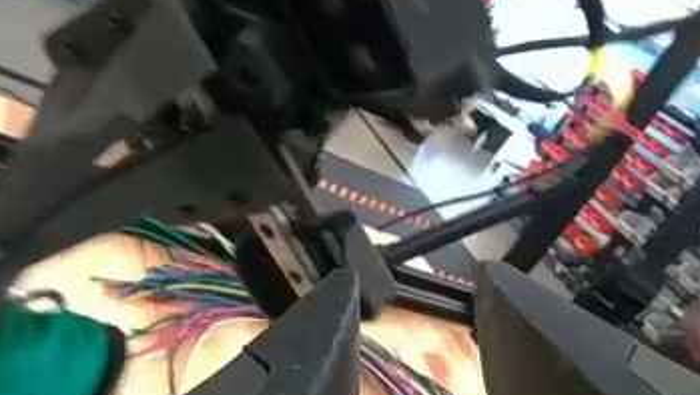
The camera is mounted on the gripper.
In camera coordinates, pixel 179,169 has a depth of 17.5cm.
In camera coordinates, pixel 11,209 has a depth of 14.6cm.
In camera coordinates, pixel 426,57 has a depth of 16.9cm.
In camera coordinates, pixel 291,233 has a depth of 21.5cm.
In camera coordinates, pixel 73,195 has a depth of 15.6cm.
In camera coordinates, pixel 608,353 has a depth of 7.2cm.
